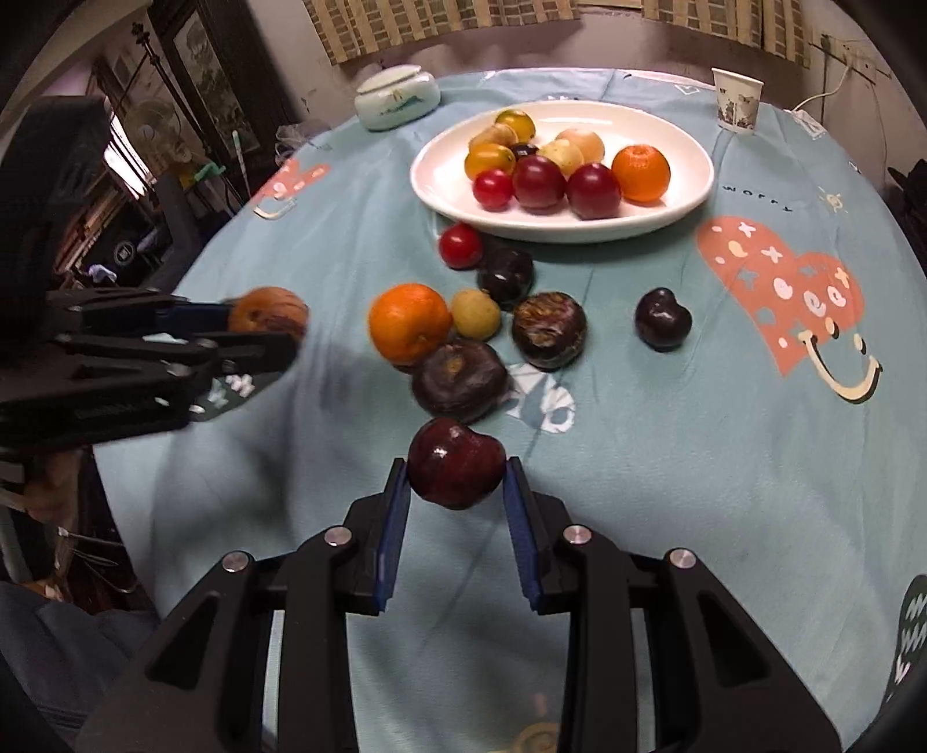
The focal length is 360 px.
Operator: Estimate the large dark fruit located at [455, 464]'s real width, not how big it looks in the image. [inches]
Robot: 1.2 in
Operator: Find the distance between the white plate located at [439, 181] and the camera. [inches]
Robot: 10.8 in
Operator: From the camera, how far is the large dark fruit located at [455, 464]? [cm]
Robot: 10.7 cm
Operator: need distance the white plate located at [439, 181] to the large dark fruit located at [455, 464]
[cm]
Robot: 26.0 cm
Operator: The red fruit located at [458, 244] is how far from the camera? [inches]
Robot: 8.6 in
